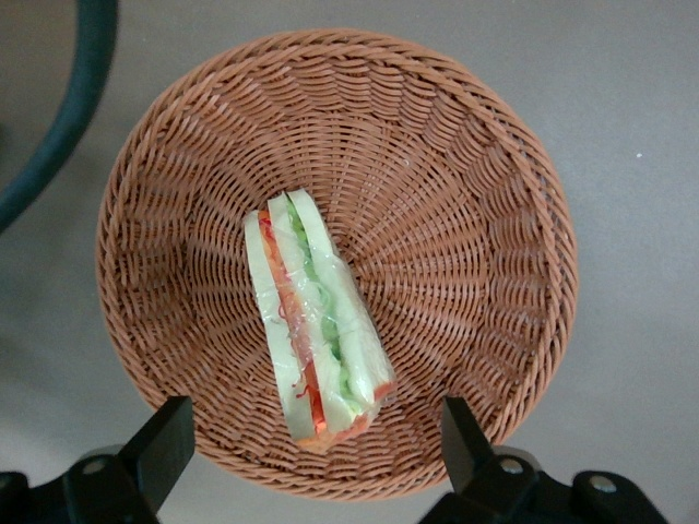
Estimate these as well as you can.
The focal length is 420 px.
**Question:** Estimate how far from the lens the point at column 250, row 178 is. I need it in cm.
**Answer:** 28.6

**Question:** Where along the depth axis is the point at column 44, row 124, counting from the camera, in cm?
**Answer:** 30.6

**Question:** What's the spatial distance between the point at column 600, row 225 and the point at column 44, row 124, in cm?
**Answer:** 39.7

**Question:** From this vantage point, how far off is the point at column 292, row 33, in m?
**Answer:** 0.228

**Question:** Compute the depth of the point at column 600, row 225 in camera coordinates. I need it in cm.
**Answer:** 28.0

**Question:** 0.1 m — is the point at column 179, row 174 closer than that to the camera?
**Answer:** No

